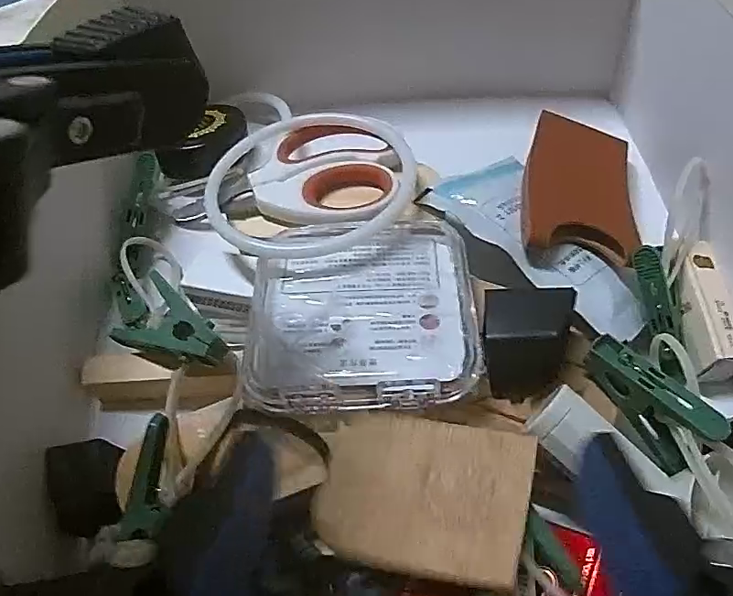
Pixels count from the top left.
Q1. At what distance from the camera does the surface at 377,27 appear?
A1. About 0.256 m.

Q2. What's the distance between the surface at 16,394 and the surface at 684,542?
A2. About 0.184 m.

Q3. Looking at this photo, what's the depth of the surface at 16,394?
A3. About 0.158 m.

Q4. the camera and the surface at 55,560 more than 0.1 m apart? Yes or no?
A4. Yes.

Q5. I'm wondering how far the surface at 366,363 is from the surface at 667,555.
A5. About 0.111 m.

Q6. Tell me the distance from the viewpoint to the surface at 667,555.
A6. About 0.070 m.

